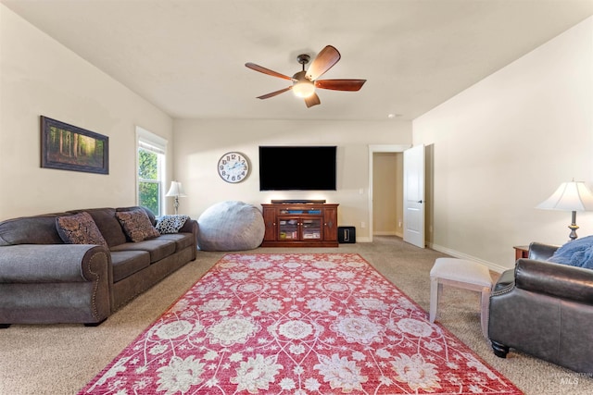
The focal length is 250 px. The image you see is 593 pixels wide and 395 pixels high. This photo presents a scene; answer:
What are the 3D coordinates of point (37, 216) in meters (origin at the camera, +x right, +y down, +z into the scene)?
(-2.27, 0.17, 2.15)

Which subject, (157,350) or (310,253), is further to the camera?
(310,253)

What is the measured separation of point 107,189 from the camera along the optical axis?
328 centimetres

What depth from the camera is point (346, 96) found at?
388cm

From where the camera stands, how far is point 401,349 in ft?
5.27

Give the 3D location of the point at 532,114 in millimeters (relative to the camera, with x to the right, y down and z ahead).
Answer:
(2630, -930, 2734)

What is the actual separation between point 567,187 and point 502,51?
1620mm

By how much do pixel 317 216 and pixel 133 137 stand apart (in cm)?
332

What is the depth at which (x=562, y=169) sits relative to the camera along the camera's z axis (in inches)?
96.7

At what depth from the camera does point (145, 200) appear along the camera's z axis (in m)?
4.27

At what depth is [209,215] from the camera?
175 inches

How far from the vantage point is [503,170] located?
10.1 ft

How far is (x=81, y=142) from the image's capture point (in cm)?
283

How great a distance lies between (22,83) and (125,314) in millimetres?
2278

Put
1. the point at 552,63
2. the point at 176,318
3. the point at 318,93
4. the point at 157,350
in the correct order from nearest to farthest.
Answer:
the point at 157,350, the point at 176,318, the point at 552,63, the point at 318,93

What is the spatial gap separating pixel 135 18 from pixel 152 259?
2295 millimetres

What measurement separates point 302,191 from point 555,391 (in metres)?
4.21

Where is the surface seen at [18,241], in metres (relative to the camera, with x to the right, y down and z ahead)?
(-2.21, 0.35, 1.94)

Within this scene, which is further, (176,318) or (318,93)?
(318,93)

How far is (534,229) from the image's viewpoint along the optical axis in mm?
2732

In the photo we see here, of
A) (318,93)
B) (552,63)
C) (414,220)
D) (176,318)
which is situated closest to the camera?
(176,318)

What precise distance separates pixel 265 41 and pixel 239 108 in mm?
2118

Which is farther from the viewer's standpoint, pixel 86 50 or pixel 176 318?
pixel 86 50
